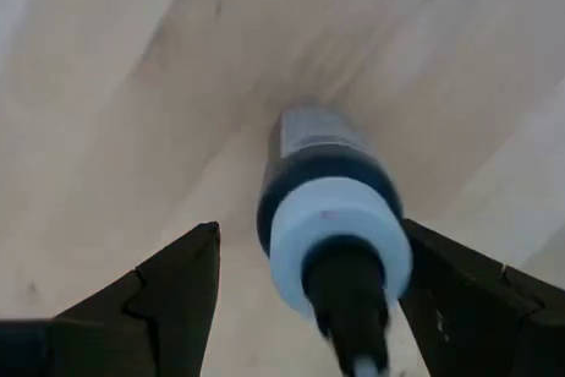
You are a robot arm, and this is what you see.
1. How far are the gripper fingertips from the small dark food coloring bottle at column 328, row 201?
3.5 centimeters
